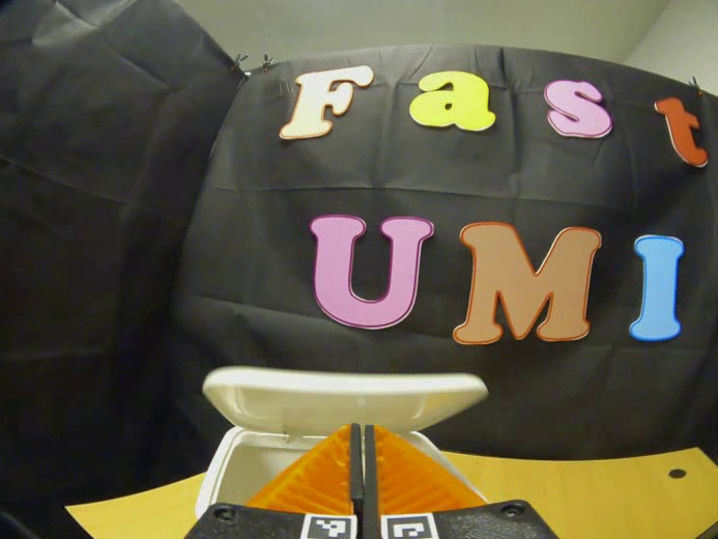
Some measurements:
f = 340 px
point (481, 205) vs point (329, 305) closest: Point (481, 205).
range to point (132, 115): 21.1 inches.
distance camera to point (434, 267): 27.3 inches.
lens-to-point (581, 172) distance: 23.2 inches.
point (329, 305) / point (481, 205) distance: 17.2 inches.
